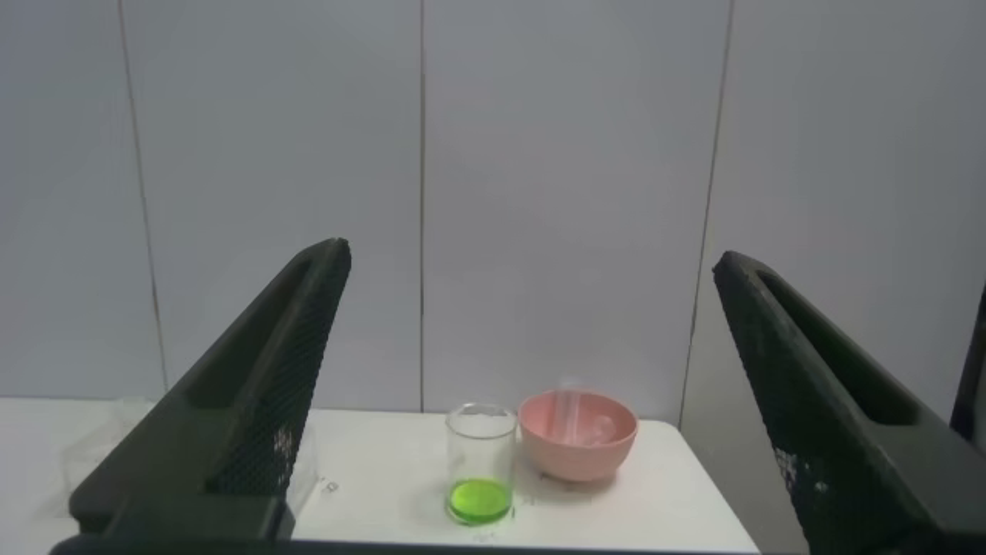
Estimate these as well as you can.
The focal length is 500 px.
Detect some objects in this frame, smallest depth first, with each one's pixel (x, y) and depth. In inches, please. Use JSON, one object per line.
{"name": "pink bowl", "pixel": [576, 463], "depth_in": 22.1}
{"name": "glass with green liquid", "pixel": [479, 437], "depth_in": 23.5}

